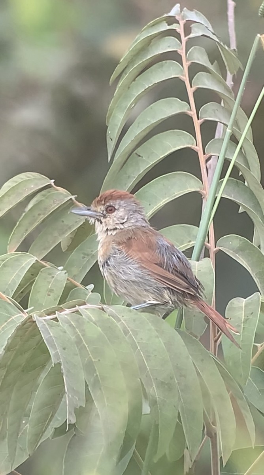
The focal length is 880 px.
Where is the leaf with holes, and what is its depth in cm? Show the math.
Position in the image: (126, 370)
Opposite edges: (104, 313), (133, 447)
Span in the image = √((133 − 104)² + (447 − 313)²) = 137 px
Physical span ≈ 8.3 cm
Distance from the camera = focal length × physical span ÷ span in the image = 880 × 8.3 ÷ 137 = 53.3 cm
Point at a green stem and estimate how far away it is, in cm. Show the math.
Position in the image: (220, 160)
Opposite edges: (194, 259), (258, 35)
Span in the image = √((258 − 194)² + (259 − 35)²) = 233 px
Physical span ≈ 17.1 cm
Distance from the camera = focal length × physical span ÷ span in the image = 880 × 17.1 ÷ 233 = 64.6 cm
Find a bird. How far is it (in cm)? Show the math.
Position in the image: (143, 259)
Opposite edges: (92, 202), (236, 344)
Span in the image = √((236 − 92)² + (344 − 202)²) = 202 px
Physical span ≈ 16.9 cm
Distance from the camera = focal length × physical span ÷ span in the image = 880 × 16.9 ÷ 202 = 73.6 cm
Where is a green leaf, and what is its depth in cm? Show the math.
Position in the image: (161, 377)
Opposite edges: (130, 308), (195, 454)
Span in the image = √((195 − 130)² + (454 − 308)²) = 160 px
Physical span ≈ 9.9 cm
Distance from the camera = focal length × physical span ÷ span in the image = 880 × 9.9 ÷ 160 = 54.5 cm
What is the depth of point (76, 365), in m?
0.52
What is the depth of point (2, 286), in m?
0.62
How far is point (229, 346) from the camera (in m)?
0.60
